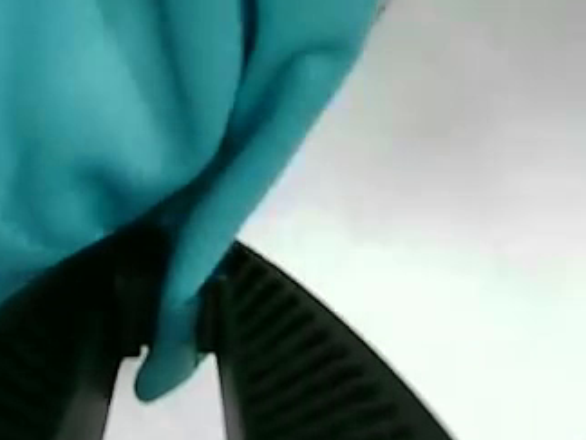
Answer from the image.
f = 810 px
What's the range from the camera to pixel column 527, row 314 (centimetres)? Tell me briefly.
I'd say 13.2 cm.
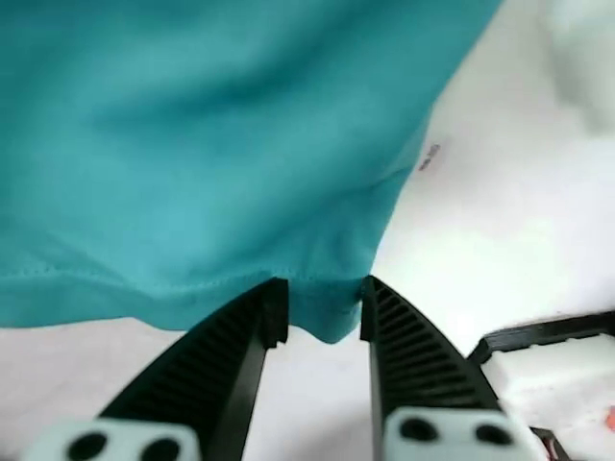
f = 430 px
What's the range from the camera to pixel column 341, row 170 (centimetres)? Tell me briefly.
I'd say 11.5 cm.
